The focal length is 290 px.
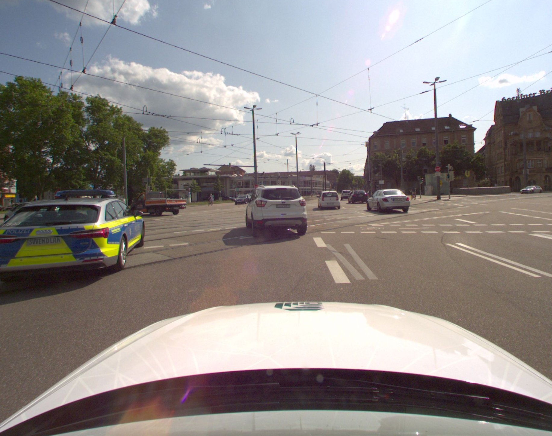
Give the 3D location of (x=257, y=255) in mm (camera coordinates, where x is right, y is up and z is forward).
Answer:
(-411, -846, 6974)

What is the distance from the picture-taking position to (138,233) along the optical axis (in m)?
8.00

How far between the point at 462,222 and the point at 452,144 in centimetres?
6097

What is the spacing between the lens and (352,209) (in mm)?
22488

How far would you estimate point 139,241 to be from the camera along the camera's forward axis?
8.26m

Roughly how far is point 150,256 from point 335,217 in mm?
10487

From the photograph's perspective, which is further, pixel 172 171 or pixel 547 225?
pixel 172 171

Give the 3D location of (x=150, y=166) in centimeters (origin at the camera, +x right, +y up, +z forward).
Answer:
(-2576, 1077, 6151)

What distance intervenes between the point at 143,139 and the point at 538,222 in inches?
2609

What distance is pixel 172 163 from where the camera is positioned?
66077 mm

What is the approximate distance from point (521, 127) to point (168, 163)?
283ft

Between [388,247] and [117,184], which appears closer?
[388,247]

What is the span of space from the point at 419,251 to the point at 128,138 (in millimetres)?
57550

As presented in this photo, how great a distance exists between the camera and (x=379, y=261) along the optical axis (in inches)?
244

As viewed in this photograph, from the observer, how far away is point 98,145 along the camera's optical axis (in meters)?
52.1

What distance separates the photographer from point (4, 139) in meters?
44.5

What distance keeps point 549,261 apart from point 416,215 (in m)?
9.75

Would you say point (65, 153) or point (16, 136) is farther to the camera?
point (16, 136)

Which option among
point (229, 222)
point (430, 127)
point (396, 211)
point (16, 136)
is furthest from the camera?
point (430, 127)

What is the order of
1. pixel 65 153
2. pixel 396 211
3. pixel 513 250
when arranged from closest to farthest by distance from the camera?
pixel 513 250 < pixel 396 211 < pixel 65 153

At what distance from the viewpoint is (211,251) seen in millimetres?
7626

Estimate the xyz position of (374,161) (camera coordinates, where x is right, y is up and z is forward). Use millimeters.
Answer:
(22895, 12910, 65220)

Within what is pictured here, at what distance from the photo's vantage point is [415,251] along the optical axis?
6.87m
